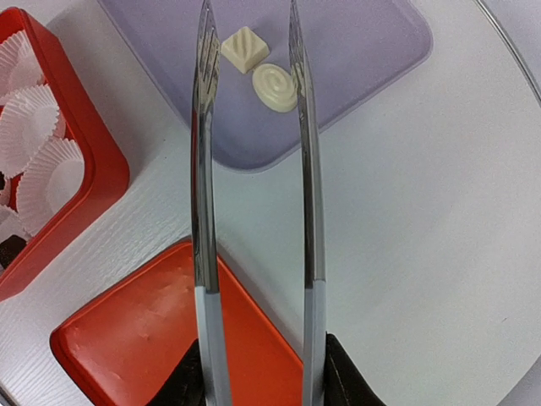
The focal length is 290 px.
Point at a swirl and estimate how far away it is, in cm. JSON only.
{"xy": [275, 87], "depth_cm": 19.0}
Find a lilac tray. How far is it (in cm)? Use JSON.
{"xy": [355, 42], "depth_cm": 20.0}
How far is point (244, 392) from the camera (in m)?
0.208
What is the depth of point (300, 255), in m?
0.207
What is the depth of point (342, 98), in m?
0.201
